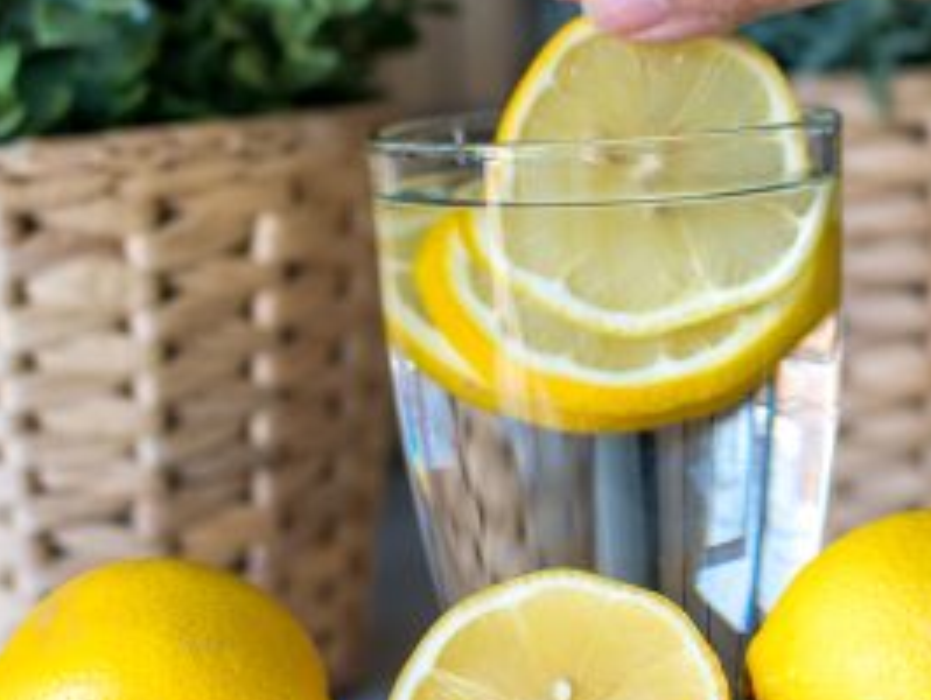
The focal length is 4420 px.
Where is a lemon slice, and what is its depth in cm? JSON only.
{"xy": [600, 362], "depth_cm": 80.3}
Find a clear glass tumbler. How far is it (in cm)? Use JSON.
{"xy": [600, 379], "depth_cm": 80.4}
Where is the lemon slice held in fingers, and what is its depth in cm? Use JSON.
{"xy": [652, 183], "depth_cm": 79.3}
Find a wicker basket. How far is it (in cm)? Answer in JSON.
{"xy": [64, 376], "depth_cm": 91.1}
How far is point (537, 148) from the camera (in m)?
0.79
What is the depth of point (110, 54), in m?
0.90
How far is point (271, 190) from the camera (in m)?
0.92
